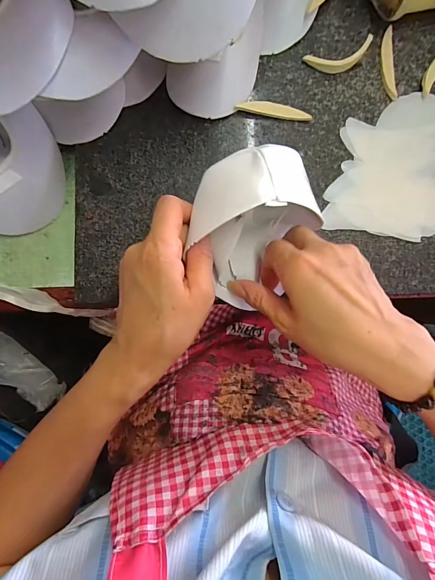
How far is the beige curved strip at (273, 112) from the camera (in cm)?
32.7
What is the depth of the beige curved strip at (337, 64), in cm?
32.9
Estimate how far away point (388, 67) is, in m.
0.34
